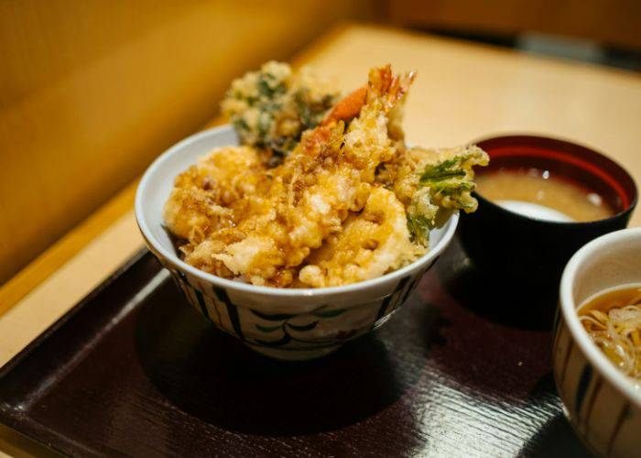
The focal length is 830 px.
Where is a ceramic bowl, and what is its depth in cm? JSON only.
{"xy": [273, 305], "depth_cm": 37.6}
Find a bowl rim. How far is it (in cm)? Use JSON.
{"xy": [250, 287], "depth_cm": 37.3}
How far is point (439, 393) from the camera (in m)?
0.427
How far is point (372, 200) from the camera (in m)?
0.407
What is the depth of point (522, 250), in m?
0.450
